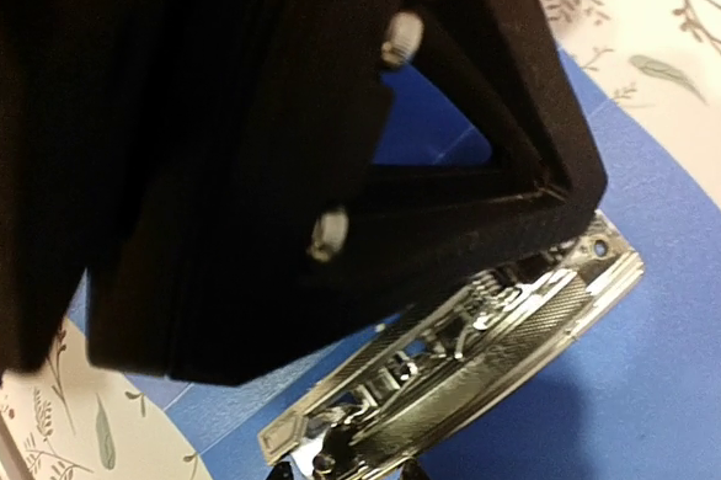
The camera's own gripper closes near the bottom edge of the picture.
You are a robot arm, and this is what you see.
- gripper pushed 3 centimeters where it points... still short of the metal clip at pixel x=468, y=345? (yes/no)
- No.
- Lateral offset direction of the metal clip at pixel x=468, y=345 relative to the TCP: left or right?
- Right.
